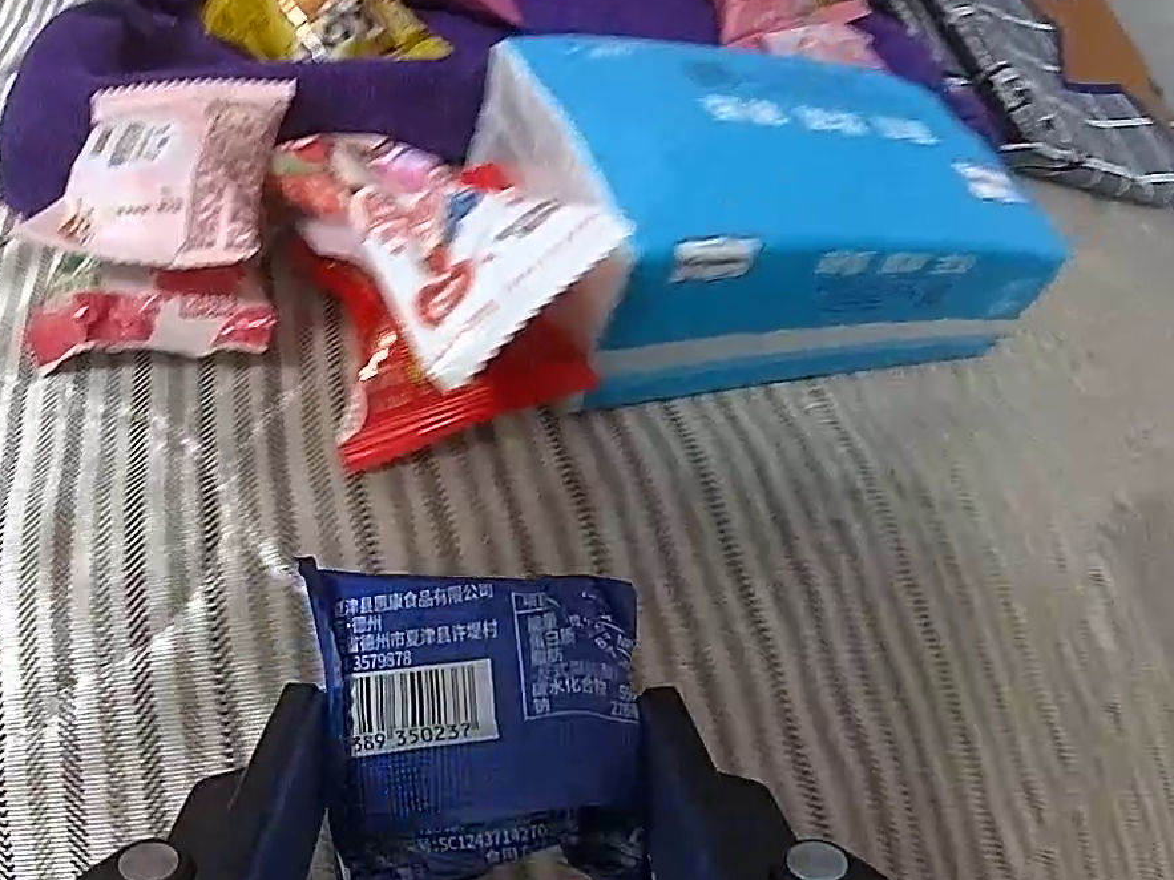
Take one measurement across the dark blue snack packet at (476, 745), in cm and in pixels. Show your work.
Physical size ≈ 4.2 cm
Edge pixels: (467, 578), (484, 870)
Apparent size = √((484 - 467)² + (870 - 578)²) = 292 px
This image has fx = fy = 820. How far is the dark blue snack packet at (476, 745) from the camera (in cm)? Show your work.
Distance = focal length × physical size / apparent size = 820 × 4.2 / 292 = 11.8 cm
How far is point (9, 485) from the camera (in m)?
0.161
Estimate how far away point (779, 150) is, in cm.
16.8
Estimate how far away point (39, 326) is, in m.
0.174
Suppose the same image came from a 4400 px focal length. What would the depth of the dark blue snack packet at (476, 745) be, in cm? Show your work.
Distance = focal length × physical size / apparent size = 4400 × 4.2 / 292 = 63.3 cm
